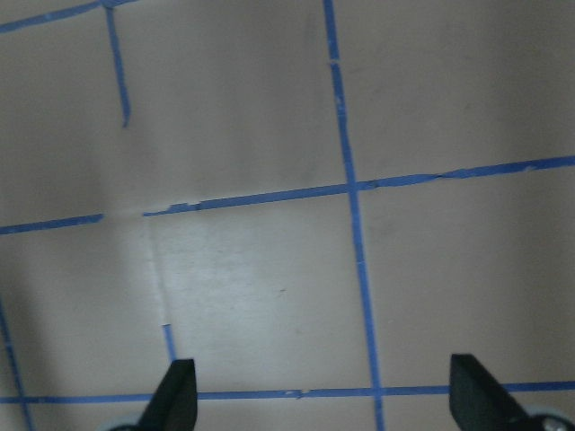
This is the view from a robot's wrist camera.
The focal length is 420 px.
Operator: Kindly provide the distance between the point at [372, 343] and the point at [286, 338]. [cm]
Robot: 10.0 centimetres
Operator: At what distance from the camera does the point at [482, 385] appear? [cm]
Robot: 12.1 centimetres
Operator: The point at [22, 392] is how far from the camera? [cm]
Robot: 57.3 centimetres
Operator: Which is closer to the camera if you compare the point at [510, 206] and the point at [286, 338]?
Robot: The point at [510, 206]
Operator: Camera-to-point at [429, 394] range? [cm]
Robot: 47.3 centimetres
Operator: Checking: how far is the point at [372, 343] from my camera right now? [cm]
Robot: 47.6 centimetres
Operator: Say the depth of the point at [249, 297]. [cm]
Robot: 49.3 centimetres
